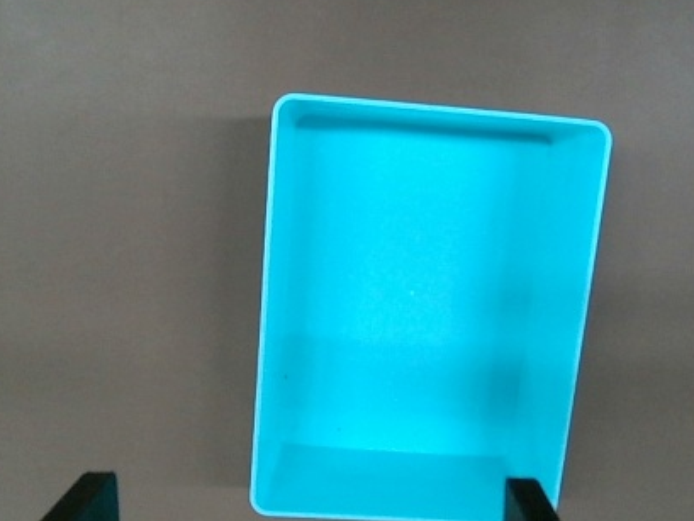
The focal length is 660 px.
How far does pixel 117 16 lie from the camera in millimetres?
536

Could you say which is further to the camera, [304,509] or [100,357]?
[100,357]

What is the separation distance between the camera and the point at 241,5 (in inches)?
21.11

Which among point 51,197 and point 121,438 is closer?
point 51,197

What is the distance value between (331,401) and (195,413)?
4.88 inches

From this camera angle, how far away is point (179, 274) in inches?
22.72

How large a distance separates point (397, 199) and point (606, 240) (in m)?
0.190

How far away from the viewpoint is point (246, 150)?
0.558 meters

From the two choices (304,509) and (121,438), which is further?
(121,438)

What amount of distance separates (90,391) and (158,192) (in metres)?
0.192

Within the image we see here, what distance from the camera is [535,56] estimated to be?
547mm

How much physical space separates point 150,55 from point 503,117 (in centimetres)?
29.4

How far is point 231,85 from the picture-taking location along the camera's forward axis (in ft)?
1.798

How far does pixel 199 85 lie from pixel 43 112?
0.435 feet

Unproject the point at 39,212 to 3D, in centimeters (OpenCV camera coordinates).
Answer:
(-26.3, -4.1, 56.5)

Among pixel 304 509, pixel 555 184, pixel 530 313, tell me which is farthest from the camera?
pixel 530 313

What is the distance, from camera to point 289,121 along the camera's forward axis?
50.6 cm

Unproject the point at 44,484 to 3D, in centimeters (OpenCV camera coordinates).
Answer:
(-27.9, 20.7, 61.2)

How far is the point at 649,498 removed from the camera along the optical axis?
24.58 inches

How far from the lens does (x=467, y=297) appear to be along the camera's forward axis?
58.2 cm

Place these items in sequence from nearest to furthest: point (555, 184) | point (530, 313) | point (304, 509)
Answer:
1. point (304, 509)
2. point (555, 184)
3. point (530, 313)

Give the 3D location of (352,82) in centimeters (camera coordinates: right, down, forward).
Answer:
(0.4, -14.9, 54.9)

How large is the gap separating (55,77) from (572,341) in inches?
18.51
